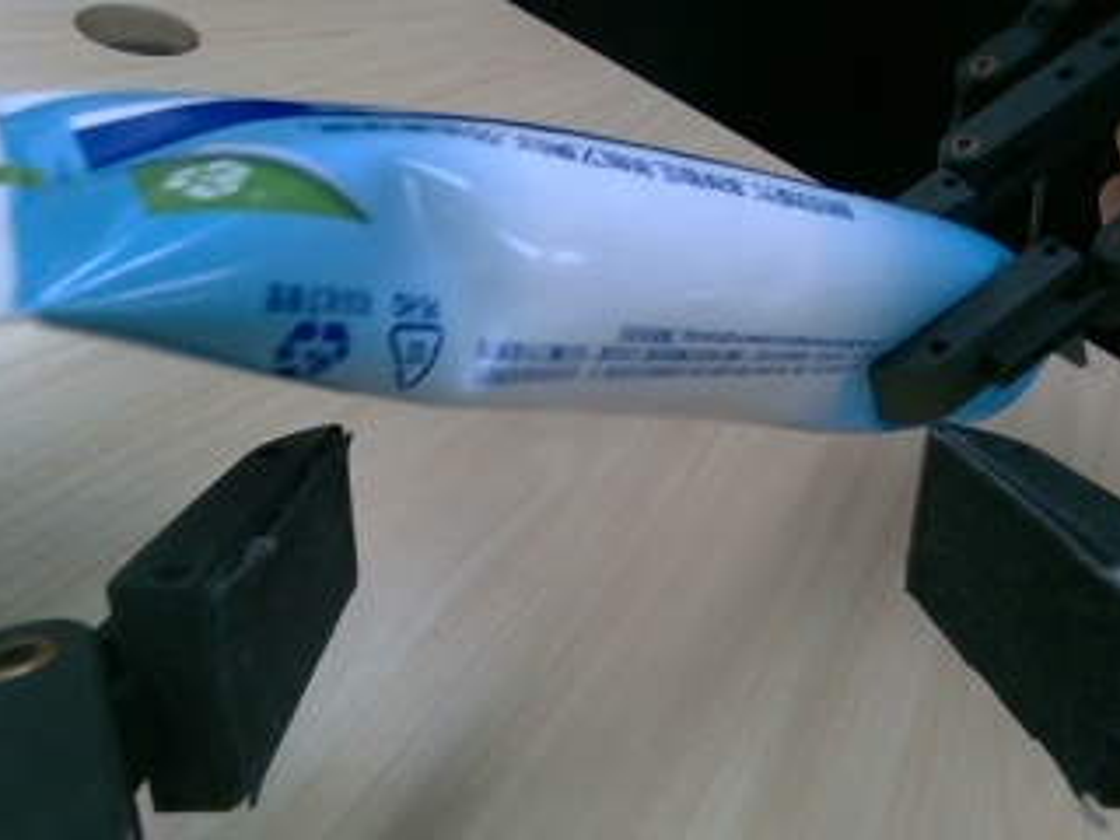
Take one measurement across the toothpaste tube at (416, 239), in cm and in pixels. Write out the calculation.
Real span ~ 3.4 cm
Edges: (398, 398), (432, 113)
Span in pixels = sqrt((432 - 398)**2 + (398 - 113)**2) = 287 px
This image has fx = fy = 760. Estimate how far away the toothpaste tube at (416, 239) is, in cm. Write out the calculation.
Depth = focal length * real span / span in pixels = 760 * 3.4 / 287 = 9.0 cm
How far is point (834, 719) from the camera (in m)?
0.207
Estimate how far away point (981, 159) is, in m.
0.154
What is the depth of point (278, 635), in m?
0.076
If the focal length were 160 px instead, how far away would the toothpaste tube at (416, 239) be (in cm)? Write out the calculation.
Depth = focal length * real span / span in pixels = 160 * 3.4 / 287 = 1.9 cm
